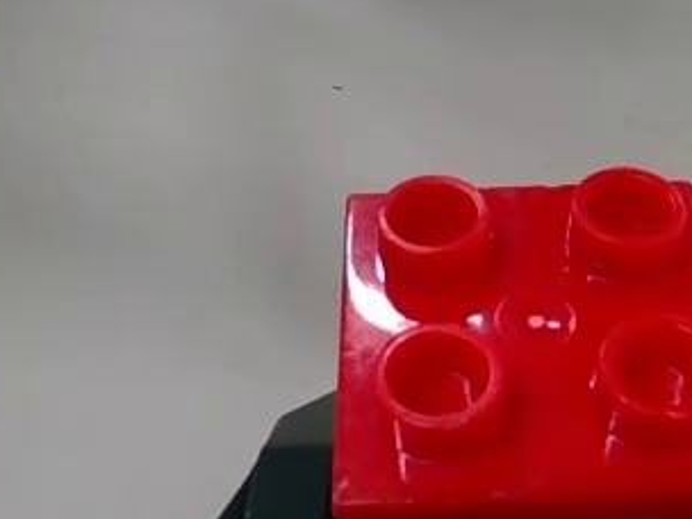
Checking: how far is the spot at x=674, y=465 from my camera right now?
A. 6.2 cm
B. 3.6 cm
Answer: A
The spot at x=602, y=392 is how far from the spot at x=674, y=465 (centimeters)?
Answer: 0.7 cm
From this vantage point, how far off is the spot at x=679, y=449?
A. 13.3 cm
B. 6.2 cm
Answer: B
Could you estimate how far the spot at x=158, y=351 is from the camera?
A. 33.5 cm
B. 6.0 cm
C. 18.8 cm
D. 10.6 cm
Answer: D
